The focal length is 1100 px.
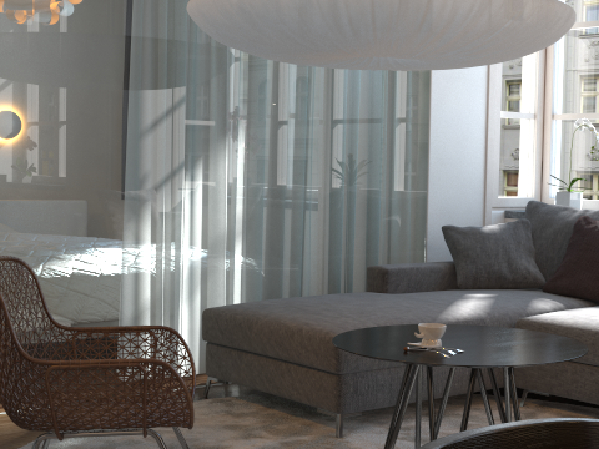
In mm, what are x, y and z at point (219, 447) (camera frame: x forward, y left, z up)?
(4084, 293, -819)

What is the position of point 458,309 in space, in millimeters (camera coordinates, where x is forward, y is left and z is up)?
(4760, -692, -372)

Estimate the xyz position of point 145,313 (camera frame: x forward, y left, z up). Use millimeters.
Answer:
(5000, 685, -399)

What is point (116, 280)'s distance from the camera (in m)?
4.91

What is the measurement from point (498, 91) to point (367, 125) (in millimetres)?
1012

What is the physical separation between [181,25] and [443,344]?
2.18m

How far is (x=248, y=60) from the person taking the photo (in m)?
5.26

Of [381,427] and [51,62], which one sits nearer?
[381,427]

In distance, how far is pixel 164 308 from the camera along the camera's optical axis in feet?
16.6

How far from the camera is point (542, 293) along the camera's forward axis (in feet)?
17.6

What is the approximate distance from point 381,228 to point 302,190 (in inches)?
22.2

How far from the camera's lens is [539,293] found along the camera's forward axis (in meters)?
5.36

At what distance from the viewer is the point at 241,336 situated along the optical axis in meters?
4.69

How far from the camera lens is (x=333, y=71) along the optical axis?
5573mm

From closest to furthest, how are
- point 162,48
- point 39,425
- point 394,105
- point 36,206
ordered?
point 39,425
point 36,206
point 162,48
point 394,105

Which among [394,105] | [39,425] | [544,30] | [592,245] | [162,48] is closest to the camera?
[39,425]

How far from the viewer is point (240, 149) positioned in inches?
207

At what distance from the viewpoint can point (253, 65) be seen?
17.3 ft

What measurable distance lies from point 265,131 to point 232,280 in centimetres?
73

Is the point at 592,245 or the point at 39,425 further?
the point at 592,245

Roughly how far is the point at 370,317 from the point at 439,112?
6.24 feet

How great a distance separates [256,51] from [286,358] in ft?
4.02

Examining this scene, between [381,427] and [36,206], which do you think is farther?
[36,206]
